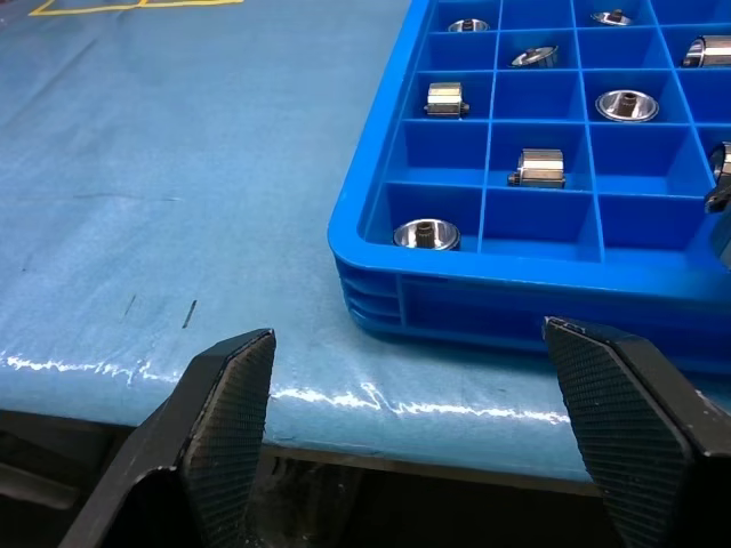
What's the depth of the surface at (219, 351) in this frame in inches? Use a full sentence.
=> The estimated depth of the surface at (219, 351) from the camera is 3.4 inches.
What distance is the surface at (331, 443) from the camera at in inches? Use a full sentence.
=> The camera is separated from the surface at (331, 443) by 7.9 inches.
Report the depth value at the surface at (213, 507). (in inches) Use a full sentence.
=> Along the camera's viewing axis, the surface at (213, 507) is 2.7 inches out.
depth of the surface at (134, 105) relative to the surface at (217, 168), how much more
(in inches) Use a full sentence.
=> The depth offset of the surface at (134, 105) relative to the surface at (217, 168) is 2.9 inches.
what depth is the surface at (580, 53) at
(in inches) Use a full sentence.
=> The camera is separated from the surface at (580, 53) by 12.2 inches.
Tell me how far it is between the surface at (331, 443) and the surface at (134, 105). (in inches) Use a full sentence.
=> A straight line from the surface at (331, 443) to the surface at (134, 105) would be 13.9 inches long.
